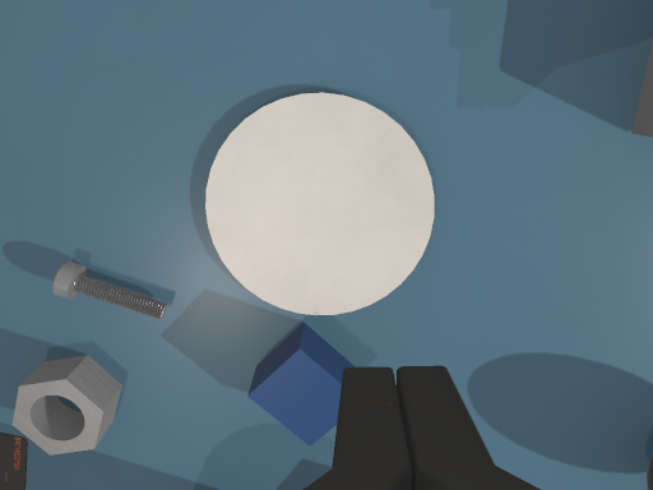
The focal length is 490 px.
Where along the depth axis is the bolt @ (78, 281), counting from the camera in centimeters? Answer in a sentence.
From the lens, the bolt @ (78, 281) is about 21.4cm away.
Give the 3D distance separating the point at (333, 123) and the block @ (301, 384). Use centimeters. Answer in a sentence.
Measured point to point, the point at (333, 123) and the block @ (301, 384) are 11.0cm apart.
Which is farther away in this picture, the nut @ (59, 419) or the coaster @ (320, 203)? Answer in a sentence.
Between the nut @ (59, 419) and the coaster @ (320, 203), the more distant from the lens is the nut.
